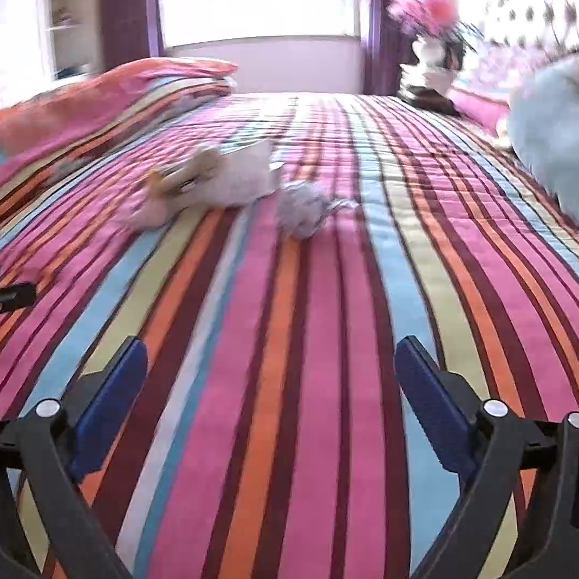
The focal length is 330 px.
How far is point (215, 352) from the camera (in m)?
0.235
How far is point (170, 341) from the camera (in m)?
0.244
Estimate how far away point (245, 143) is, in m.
0.670
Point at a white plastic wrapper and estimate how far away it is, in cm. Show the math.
Pixel: (304, 206)
Endpoints: (300, 238), (321, 189)
Span in the image = √((321 − 300)² + (238 − 189)²) = 53 px
True span ≈ 5.7 cm
Distance from the camera = focal length × true span / span in the image = 330 × 5.7 / 53 = 35.5 cm
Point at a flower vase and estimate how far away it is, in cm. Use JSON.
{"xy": [430, 52], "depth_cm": 154.4}
